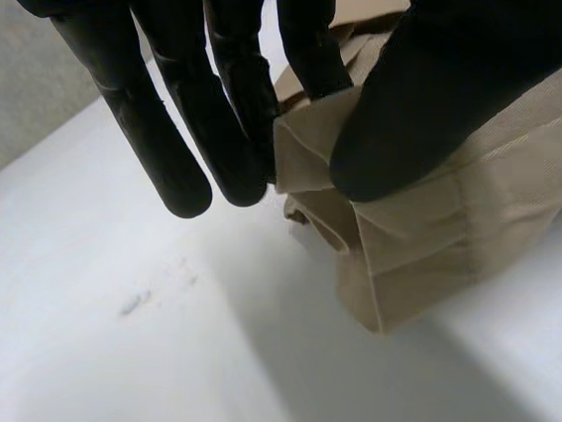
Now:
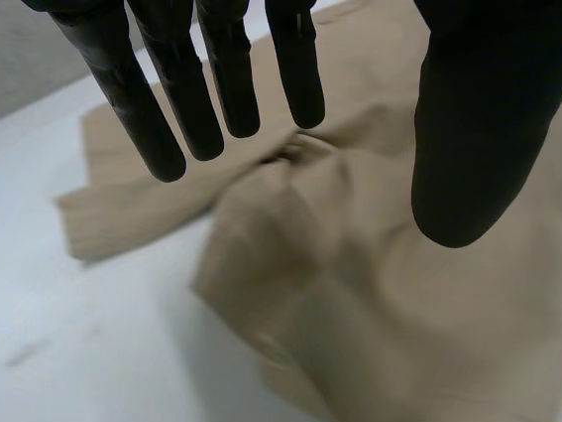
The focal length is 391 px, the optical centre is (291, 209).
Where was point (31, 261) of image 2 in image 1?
[127, 228]
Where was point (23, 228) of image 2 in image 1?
[116, 200]
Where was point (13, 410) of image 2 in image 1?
[130, 351]
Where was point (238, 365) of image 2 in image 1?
[326, 305]
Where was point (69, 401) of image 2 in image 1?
[175, 343]
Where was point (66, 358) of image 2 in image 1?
[168, 307]
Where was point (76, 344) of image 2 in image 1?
[175, 294]
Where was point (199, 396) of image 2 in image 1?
[291, 334]
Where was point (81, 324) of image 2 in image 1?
[177, 277]
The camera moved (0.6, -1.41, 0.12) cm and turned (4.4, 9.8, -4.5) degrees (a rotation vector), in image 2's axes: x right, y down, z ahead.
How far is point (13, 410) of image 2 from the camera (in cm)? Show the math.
In image 1: (130, 351)
Lens distortion: small
Corrected for the turn = (130, 351) rotated by (-4.4, -9.8, 4.5) degrees = (24, 384)
Shift in y = 384 - 410 = -26 px
Pixels from centre = 384 - 209 = 175 px
Depth = (focal length · move down - pixels from centre · move ahead) / shift = (391 · (-1.41) - 175 · 0.12) / (-26) = (-551.31 - 21) / (-26) = -572.31 / (-26) = 22.0 cm
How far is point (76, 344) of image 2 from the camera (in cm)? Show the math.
In image 1: (175, 294)
Lens distortion: small
Corrected for the turn = (175, 294) rotated by (-4.4, -9.8, 4.5) degrees = (86, 320)
Shift in y = 320 - 344 = -24 px
Pixels from centre = 320 - 209 = 111 px
Depth = (focal length · move down - pixels from centre · move ahead) / shift = (391 · (-1.41) - 111 · 0.12) / (-24) = (-551.31 - 13.32) / (-24) = -564.63 / (-24) = 23.5 cm
